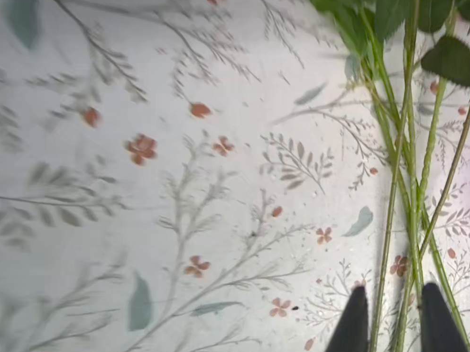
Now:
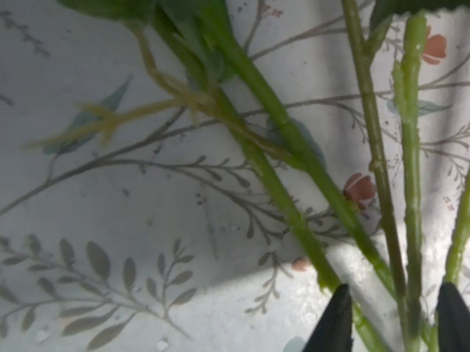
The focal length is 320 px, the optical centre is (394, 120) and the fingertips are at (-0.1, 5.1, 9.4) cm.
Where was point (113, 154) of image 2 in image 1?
[315, 108]
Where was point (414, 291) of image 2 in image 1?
[420, 190]
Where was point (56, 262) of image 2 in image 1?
[286, 147]
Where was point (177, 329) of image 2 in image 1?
[321, 189]
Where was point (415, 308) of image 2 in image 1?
[419, 205]
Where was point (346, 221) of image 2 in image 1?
[394, 154]
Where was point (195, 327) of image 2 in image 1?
[328, 190]
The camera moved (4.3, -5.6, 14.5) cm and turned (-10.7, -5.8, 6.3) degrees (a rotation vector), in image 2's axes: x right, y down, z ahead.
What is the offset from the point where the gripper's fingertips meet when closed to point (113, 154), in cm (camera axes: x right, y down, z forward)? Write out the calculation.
Same point in image 1: (315, 108)
Lens distortion: small
Corrected for the turn = (315, 108) rotated by (10.7, 5.8, -6.3) degrees = (343, 55)
Shift in x = 343 − 113 = 230 px
Pixels from centre = 343 − 394 = -51 px
Depth = (focal length × move right − pixels from centre × move ahead) / shift = (320 × 4.3 − (-51) × 14.5) / 230 = (1376 − (-739.5)) / 230 = 2115.5 / 230 = 9.2 cm
Right of the camera = (x − centre x) × depth / focal length = (113 − 394) × 9.2 / 320 = -8.1 cm
Down from the camera = (y − centre y) × depth / focal length = (154 − 120) × 9.2 / 320 = 1.0 cm
Offset = (right, down, depth) − fingertips = (-8.1, 1.0, 9.2) − (-0.1, 5.1, 9.4) = (-8.0, -4.1, -0.2) cm
Would the fingertips close on that exact spot? no
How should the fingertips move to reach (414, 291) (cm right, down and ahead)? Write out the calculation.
Same point in image 1: (420, 190)
Lens distortion: small
Corrected for the turn = (420, 190) rotated by (10.7, 5.8, -6.3) degrees = (456, 125)
Shift in y = 125 − 291 = -166 px
Pixels from centre = 125 − 120 = 5 px
Depth = (focal length × move down − pixels from centre × move ahead) / shift = (320 × (-5.6) − 5 × 14.5) / (-166) = (-1792 − 72.5) / (-166) = -1864.5 / (-166) = 11.2 cm
Right of the camera ≈ 0.7 cm
Down from the camera ≈ 5.6 cm
Offset = (right, down, depth) − fingertips = (0.7, 5.6, 11.2) − (-0.1, 5.1, 9.4) = (0.8, 0.5, 1.8) cm
Would the fingertips close on that exact spot? maybe
